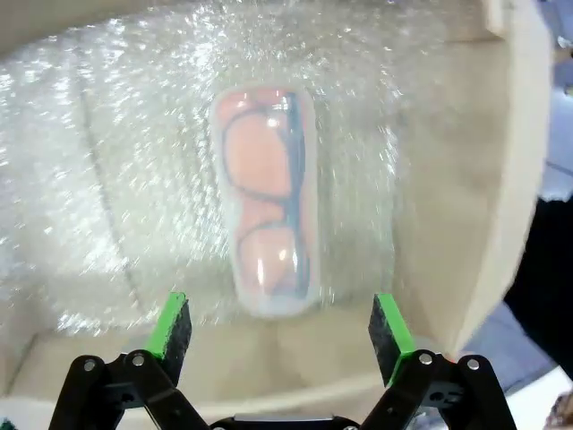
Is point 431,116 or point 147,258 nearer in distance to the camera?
point 431,116

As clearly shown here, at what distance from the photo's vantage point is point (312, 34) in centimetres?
18.3

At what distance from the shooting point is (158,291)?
239 millimetres

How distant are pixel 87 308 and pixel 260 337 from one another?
0.153 m

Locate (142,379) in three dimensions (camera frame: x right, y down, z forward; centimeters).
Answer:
(-4.4, 4.8, 8.4)

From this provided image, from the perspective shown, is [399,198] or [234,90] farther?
[399,198]

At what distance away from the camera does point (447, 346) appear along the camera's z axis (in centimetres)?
18.1

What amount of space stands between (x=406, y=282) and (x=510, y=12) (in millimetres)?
190

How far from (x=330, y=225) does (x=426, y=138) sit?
0.304 feet

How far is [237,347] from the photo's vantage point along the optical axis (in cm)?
23.1

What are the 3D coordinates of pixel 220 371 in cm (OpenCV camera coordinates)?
(-4.7, 10.7, 21.2)

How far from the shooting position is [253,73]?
0.617ft

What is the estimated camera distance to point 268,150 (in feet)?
0.613

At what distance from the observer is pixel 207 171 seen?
0.684 feet

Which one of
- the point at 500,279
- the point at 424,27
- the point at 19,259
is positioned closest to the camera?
the point at 424,27

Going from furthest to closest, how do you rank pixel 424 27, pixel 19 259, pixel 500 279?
1. pixel 19 259
2. pixel 500 279
3. pixel 424 27

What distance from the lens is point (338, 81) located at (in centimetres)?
19.7

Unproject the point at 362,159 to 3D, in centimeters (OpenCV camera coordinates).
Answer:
(5.2, -4.3, 21.8)

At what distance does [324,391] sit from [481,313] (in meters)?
0.116

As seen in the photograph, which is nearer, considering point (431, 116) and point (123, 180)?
point (431, 116)

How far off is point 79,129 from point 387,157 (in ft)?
0.705

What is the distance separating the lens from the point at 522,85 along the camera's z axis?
0.119 meters

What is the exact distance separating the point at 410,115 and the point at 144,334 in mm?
261
